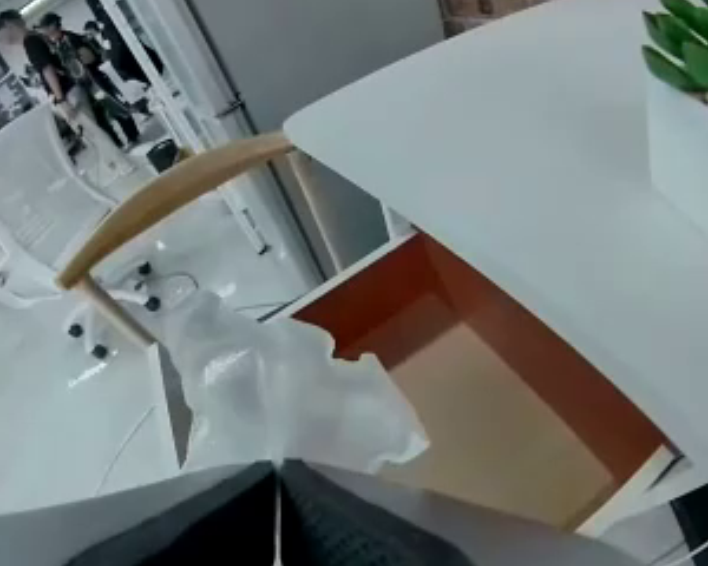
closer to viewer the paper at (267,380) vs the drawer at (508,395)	paper
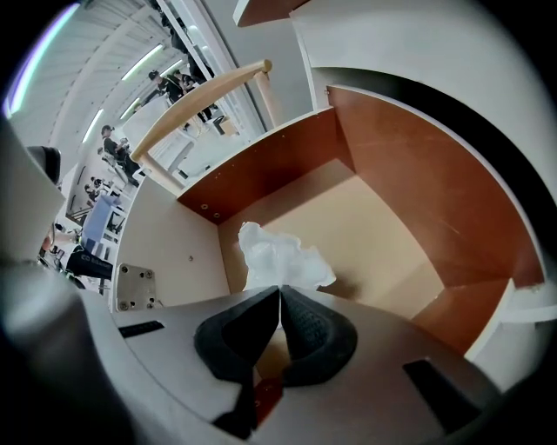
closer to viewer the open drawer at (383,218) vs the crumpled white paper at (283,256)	crumpled white paper
